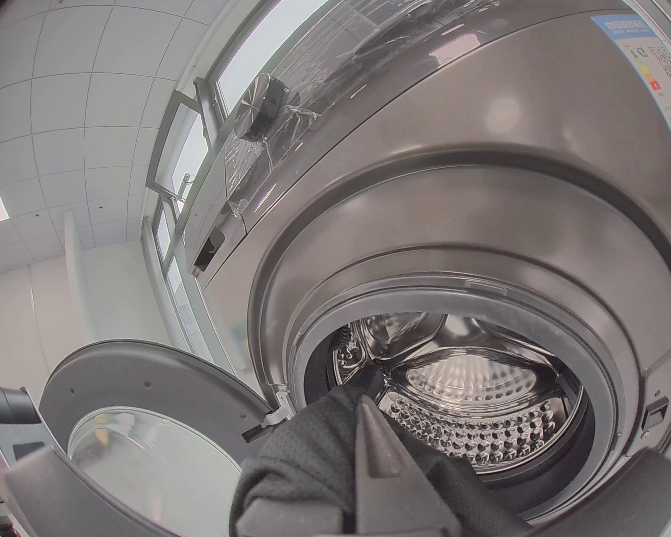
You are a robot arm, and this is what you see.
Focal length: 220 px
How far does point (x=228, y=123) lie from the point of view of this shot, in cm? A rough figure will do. 137 cm
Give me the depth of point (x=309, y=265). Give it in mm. 179 mm
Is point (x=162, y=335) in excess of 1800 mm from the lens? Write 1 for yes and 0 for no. 1
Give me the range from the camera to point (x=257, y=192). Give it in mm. 179 mm
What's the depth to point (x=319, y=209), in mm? 153 mm
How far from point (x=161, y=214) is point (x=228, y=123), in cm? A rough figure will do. 228 cm
